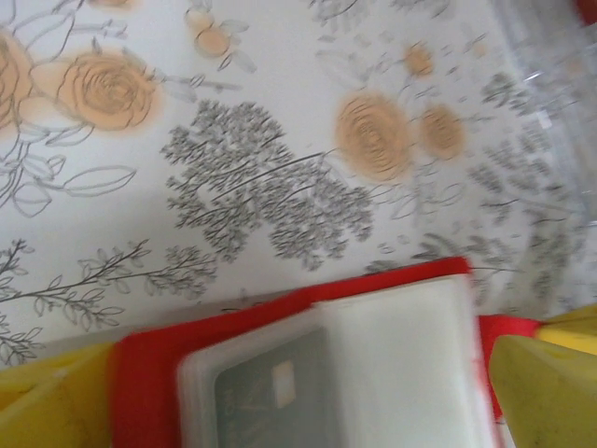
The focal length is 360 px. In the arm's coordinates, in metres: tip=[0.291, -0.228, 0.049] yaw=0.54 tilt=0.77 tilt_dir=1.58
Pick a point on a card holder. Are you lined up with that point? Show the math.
Card holder: at (308, 373)
Going straight down, the gripper lands at: (273, 346)
Gap right in the picture ≈ 0.014 m
Gap up in the picture ≈ -0.010 m
Picture right, in the arm's axes = (cos(yaw), sin(yaw)) = (cos(0.54), sin(0.54)) = (0.858, 0.514)
Picture up, in the arm's axes = (-sin(yaw), cos(yaw)) = (-0.514, 0.858)
Move = gap right · picture right + gap up · picture up = 0.014 · (0.858, 0.514) + (-0.010) · (-0.514, 0.858) = (0.017, -0.001) m
Target = tip + move = (0.291, -0.228) + (0.017, -0.001) = (0.308, -0.229) m
Distance to move = √(0.017² + (-0.001)²) = 0.017 m
Lined up (within 0.02 m)? 0.017 < 0.02, so yes
